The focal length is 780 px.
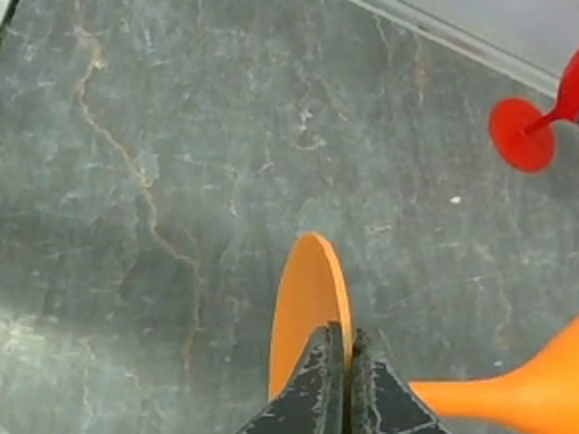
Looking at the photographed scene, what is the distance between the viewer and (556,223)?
0.70 metres

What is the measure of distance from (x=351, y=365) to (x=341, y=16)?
1.951ft

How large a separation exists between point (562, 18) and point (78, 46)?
1.528 feet

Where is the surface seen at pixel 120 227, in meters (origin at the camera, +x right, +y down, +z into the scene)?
(-0.116, 0.008, 0.551)

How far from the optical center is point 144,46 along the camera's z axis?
60.2cm

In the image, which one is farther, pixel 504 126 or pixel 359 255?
pixel 504 126

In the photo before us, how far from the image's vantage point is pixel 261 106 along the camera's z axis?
62.4 centimetres

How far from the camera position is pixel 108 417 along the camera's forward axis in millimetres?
508

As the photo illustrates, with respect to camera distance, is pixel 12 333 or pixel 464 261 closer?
pixel 12 333

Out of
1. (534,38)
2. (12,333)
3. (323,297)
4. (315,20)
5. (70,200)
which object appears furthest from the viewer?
(534,38)

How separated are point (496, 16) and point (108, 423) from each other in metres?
0.54

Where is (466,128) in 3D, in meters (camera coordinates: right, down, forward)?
(0.160, -0.080, 0.696)

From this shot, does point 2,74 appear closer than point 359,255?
Yes

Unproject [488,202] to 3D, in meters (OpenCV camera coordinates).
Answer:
(0.177, -0.013, 0.679)

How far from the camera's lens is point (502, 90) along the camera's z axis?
0.73m

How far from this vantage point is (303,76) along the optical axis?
0.65m

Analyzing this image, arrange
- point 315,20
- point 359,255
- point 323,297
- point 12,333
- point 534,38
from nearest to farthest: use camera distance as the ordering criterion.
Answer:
1. point 323,297
2. point 12,333
3. point 359,255
4. point 315,20
5. point 534,38

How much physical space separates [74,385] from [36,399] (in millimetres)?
24

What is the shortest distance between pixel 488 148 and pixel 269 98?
210 millimetres

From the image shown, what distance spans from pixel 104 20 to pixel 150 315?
0.736 feet

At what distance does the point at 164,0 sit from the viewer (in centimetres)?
62.1

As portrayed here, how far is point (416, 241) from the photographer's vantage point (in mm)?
638

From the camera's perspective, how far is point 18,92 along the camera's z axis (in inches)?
21.87
